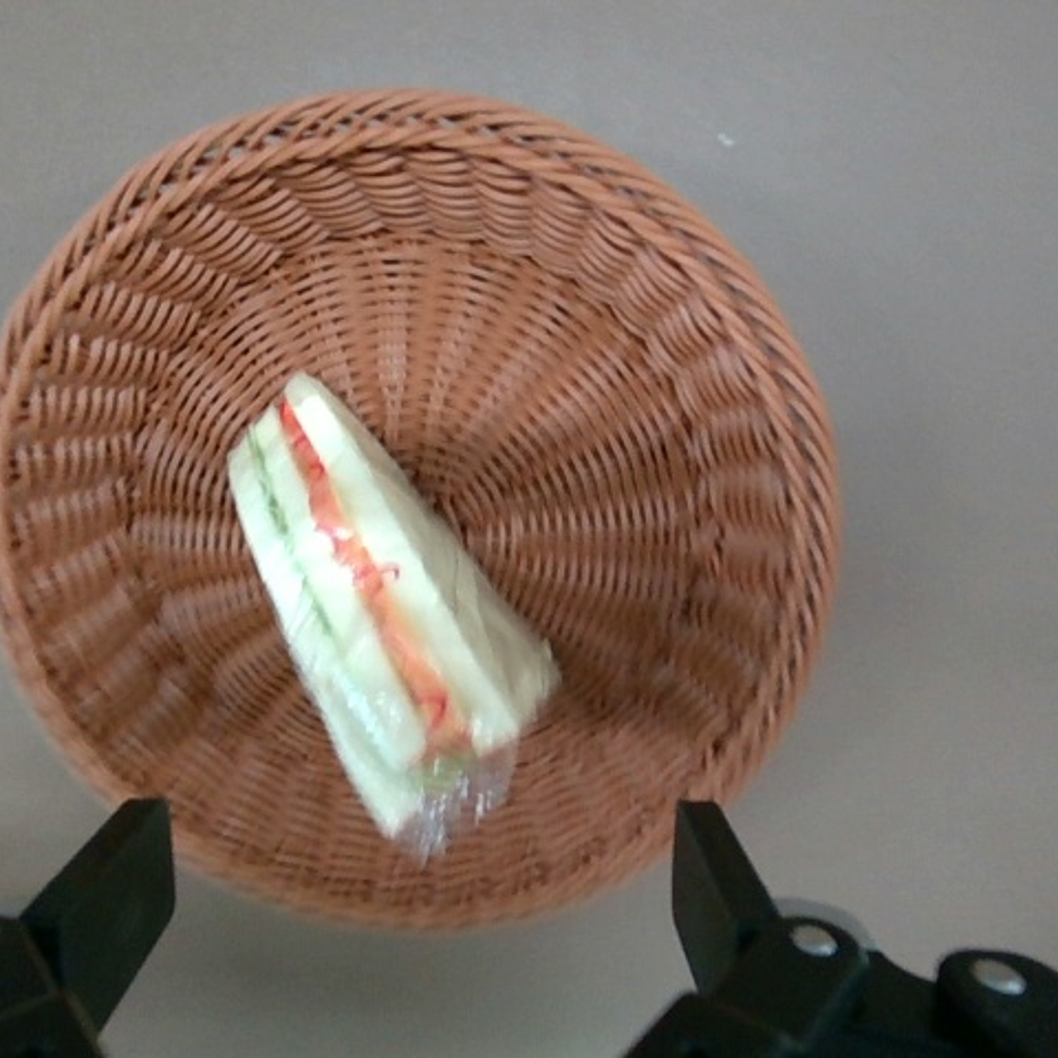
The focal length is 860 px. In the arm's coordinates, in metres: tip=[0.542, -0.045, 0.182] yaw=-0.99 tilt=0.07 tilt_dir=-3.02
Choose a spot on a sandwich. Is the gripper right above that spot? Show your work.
Sandwich: pixel (378, 596)
Going straight down, the gripper lands at: (455, 671)
Offset right in the image ≈ -0.023 m
Offset up in the image ≈ 0.015 m
Image right, in the arm's axes = (cos(yaw), sin(yaw)) = (cos(-0.99), sin(-0.99)) = (0.549, -0.836)
Image up, in the arm's axes = (-sin(yaw), cos(yaw)) = (0.836, 0.549)
Move = offset right × image right + offset up × image up = -0.023 × (0.549, -0.836) + 0.015 × (0.836, 0.549) = (0.000, 0.027) m
New position = tip + move = (0.542, -0.045) + (0.000, 0.027) = (0.542, -0.018) m
Distance to move = √(0.000² + 0.027²) = 0.027 m
Lined up (within 0.02 m)? 0.027 ≥ 0.02, so no
